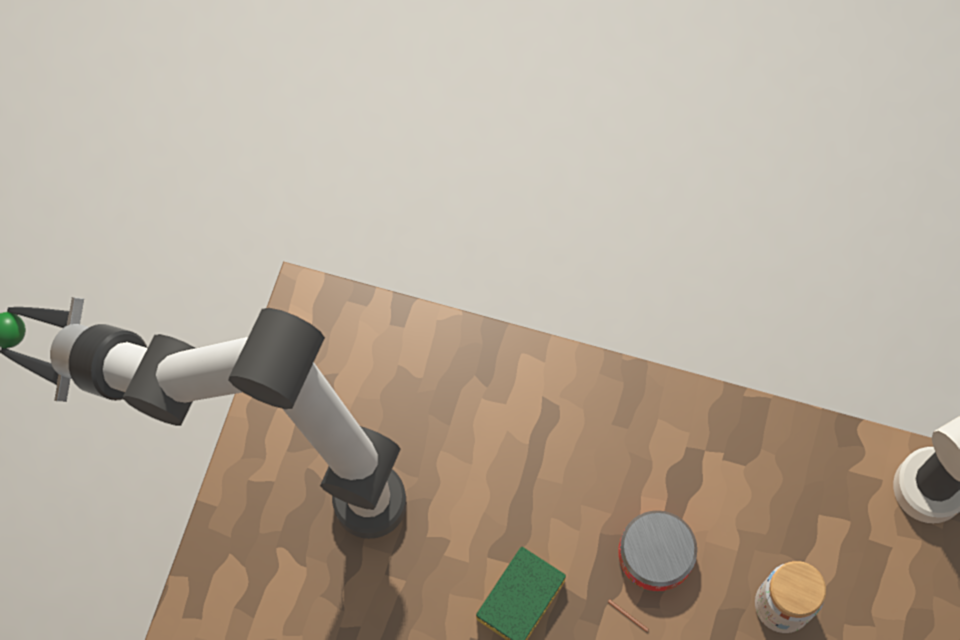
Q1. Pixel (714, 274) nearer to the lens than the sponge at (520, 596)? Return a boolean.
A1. false

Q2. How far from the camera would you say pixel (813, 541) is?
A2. about 1.76 m

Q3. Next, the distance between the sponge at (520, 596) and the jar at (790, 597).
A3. about 0.29 m

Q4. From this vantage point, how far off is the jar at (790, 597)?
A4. about 1.64 m

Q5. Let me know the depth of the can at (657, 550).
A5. about 1.72 m

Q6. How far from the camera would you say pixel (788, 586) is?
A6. about 1.64 m

